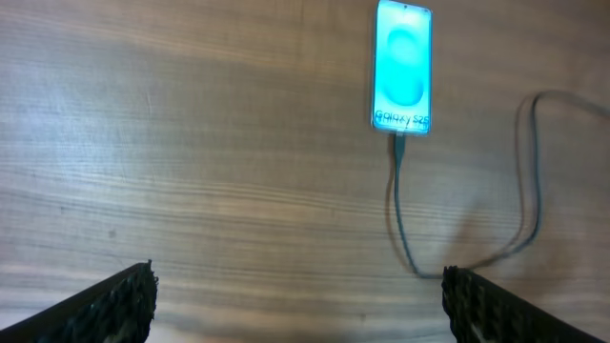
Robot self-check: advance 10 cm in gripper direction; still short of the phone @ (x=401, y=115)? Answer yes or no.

Yes.

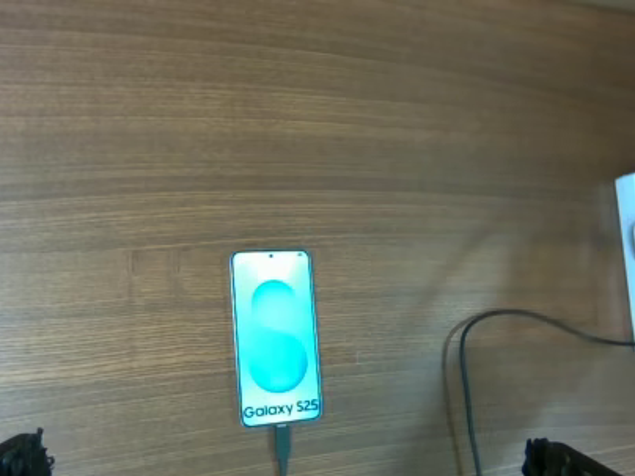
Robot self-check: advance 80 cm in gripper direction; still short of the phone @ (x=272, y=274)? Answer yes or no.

No.

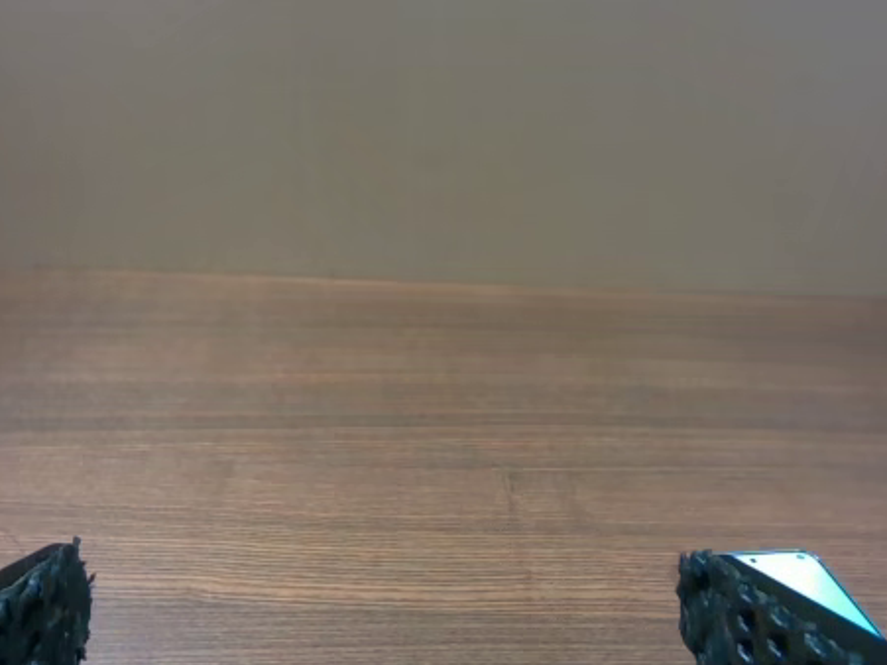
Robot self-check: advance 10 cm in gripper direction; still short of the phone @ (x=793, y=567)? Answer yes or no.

Yes.

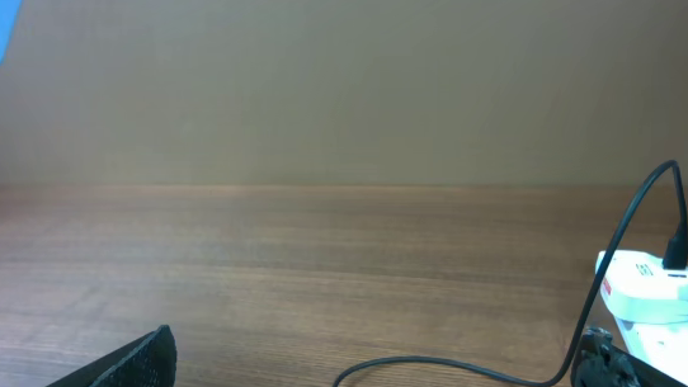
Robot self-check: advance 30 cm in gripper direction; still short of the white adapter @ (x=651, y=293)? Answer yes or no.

No.

